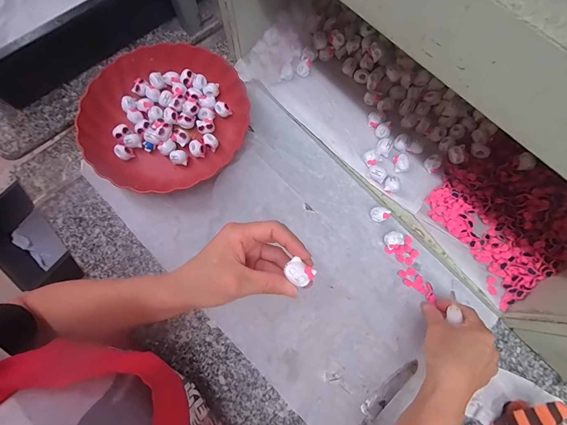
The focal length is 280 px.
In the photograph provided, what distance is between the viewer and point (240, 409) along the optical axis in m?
0.356

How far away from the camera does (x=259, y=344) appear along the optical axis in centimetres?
37.4

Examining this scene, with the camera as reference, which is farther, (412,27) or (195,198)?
(195,198)

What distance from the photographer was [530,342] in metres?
0.375

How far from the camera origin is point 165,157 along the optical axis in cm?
43.9

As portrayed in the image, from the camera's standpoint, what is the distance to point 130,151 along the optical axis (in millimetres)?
435

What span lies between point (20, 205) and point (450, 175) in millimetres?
1436

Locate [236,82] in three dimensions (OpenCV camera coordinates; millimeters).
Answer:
(-74, -204, 443)

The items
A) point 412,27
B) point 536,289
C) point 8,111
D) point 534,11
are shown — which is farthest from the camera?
point 8,111

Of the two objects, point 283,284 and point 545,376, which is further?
point 545,376

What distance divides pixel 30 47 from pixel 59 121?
10.4 centimetres

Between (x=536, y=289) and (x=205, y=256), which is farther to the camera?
(x=536, y=289)

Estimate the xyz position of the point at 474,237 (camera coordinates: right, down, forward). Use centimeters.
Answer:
(26.2, 3.5, 38.9)

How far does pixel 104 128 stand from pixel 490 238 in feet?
1.927

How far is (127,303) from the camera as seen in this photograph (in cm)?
26.4

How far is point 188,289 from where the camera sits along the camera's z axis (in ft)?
0.790

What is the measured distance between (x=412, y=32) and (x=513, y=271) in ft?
1.135

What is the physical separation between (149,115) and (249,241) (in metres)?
0.320

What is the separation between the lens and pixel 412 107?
0.440 m

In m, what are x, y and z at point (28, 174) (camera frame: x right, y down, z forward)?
(-0.395, -0.058, 0.438)

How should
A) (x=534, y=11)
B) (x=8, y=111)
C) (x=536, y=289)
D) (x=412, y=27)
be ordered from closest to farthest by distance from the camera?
1. (x=534, y=11)
2. (x=412, y=27)
3. (x=536, y=289)
4. (x=8, y=111)

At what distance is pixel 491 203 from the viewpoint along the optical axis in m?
0.399

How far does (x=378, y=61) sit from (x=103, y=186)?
475mm
